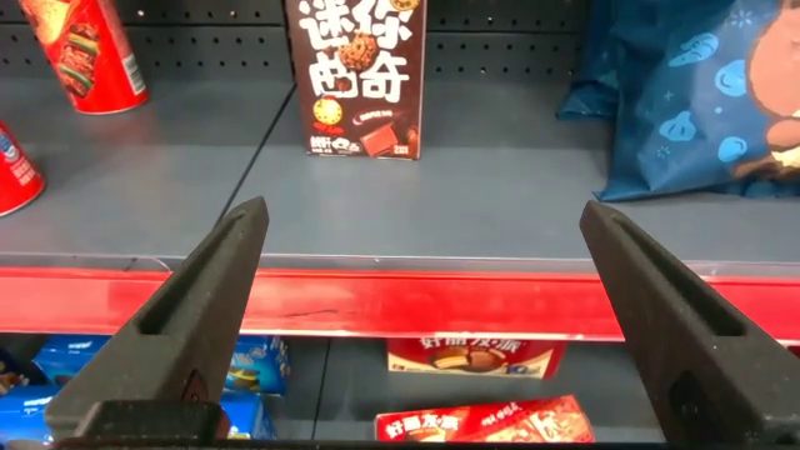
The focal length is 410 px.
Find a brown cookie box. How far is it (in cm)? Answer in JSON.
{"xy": [356, 75], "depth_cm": 29.7}
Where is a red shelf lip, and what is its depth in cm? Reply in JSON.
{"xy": [400, 300], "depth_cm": 23.5}
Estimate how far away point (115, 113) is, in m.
0.40
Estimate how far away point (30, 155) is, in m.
0.34
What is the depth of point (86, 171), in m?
0.32
